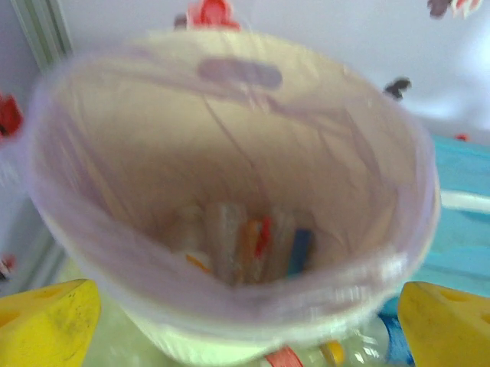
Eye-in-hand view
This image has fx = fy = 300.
1. Give me the width of the bin at pixel x=99, y=229, please.
A. 15 centimetres B. 24 centimetres
B. 24 centimetres
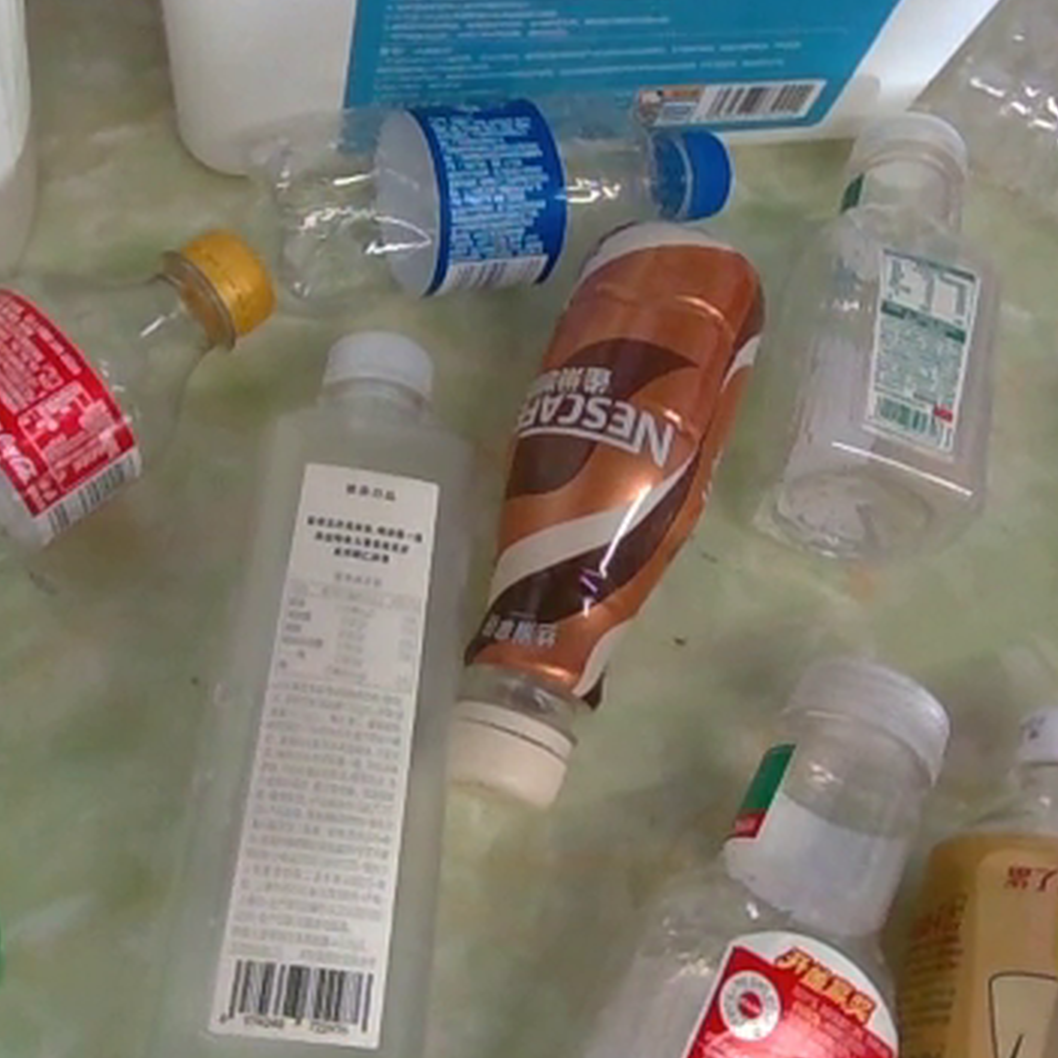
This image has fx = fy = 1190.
2. Give me the width of the brown Nescafe bottle at pixel x=601, y=471, please.
A. 8 centimetres B. 5 centimetres
B. 5 centimetres
